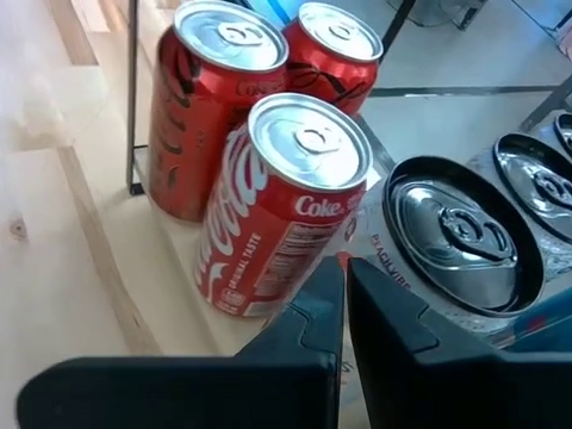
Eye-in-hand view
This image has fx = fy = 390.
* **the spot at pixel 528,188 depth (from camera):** 13.4 cm.
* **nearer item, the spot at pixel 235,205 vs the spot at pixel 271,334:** The spot at pixel 271,334.
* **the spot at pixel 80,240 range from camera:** 28.1 cm.
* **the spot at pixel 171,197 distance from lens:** 23.8 cm.
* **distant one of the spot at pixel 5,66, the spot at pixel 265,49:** The spot at pixel 5,66.
